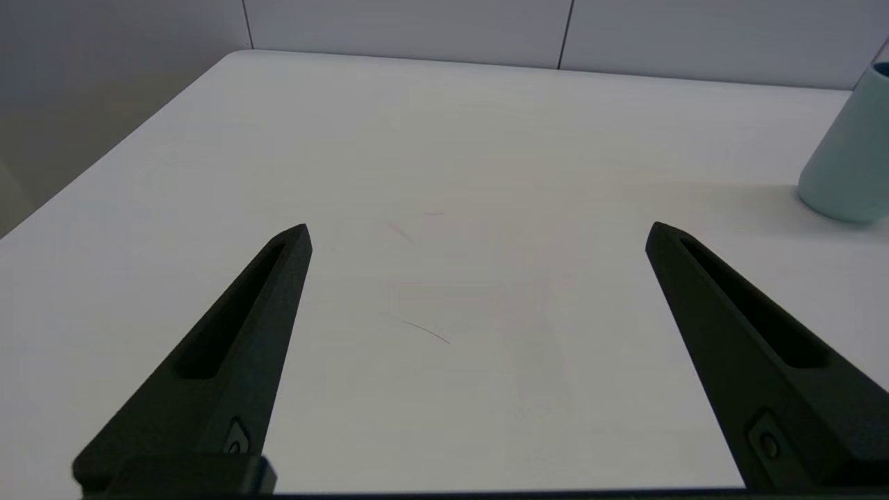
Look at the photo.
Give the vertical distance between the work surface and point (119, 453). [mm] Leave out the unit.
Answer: 131
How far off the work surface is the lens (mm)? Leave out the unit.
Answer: 193
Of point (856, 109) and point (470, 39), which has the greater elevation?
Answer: point (856, 109)
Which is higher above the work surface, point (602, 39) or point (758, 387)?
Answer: point (758, 387)
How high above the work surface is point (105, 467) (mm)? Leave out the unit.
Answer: 131
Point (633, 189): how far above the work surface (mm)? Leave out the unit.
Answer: 0
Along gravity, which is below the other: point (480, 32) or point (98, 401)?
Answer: point (98, 401)
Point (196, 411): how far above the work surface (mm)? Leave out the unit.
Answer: 130
